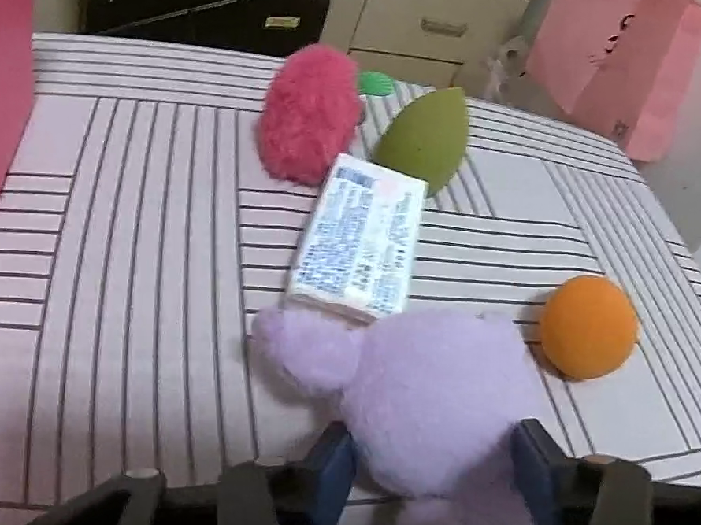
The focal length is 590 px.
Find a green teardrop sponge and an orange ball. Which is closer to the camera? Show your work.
Green teardrop sponge: pixel (423, 136), depth ≈ 26.1 cm
Orange ball: pixel (587, 326), depth ≈ 22.2 cm
Compare the depths: 22.2 < 26.1
Closer: orange ball
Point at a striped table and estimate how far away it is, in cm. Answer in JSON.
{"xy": [124, 223], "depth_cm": 20.2}
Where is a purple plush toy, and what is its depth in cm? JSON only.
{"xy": [423, 396], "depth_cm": 15.2}
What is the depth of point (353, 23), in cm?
102.3
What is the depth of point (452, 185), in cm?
29.6
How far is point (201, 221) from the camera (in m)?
0.217
